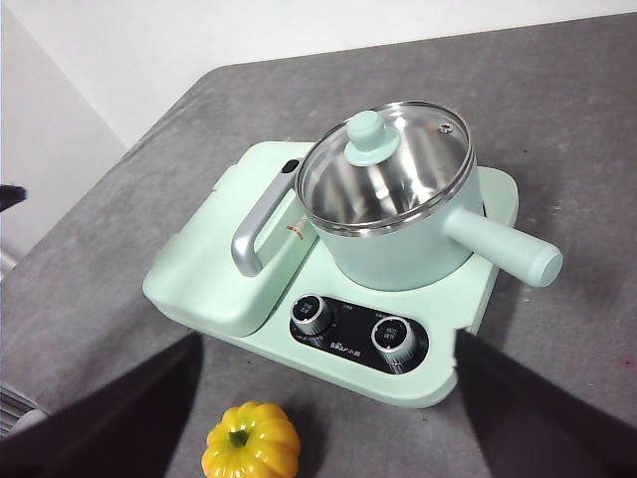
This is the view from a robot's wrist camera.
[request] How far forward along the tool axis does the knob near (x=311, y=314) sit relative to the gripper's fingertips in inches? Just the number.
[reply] 9.6
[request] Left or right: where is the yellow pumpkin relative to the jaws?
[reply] left
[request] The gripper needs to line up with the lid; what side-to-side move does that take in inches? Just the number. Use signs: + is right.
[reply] 2.1
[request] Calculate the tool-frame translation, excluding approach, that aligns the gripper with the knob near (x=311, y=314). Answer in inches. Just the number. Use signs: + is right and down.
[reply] (-0.6, 5.4)
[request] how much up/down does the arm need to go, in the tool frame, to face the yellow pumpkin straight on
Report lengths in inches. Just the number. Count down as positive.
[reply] 8.5
